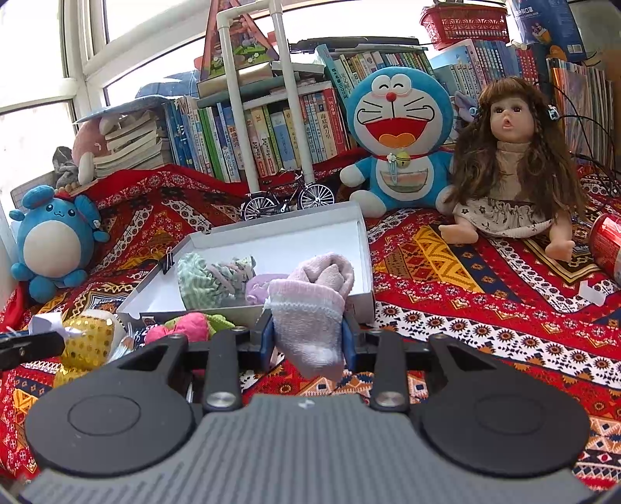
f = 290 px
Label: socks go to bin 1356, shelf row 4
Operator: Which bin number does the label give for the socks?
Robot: The label says the socks go to bin 1356.
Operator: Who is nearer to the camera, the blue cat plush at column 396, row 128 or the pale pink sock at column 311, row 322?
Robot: Depth-wise, of the blue cat plush at column 396, row 128 and the pale pink sock at column 311, row 322, the nearer is the pale pink sock.
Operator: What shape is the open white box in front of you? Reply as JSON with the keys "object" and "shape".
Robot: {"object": "open white box", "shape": "rectangular"}
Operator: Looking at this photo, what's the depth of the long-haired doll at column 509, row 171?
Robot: The depth of the long-haired doll at column 509, row 171 is 0.30 m.
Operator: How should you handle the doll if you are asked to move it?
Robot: Grip it gently around the body and keep its long hair clear of your fingers so it doesn't snag.
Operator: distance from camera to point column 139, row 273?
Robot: From the viewpoint of this photo, point column 139, row 273 is 0.47 m away.
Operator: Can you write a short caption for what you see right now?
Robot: A gripper holds a pale pink sock in front of a white box, with plush toys, a doll and rows of books behind it.
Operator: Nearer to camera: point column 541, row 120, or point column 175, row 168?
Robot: Of point column 175, row 168 and point column 541, row 120, the one nearer the lens is point column 541, row 120.
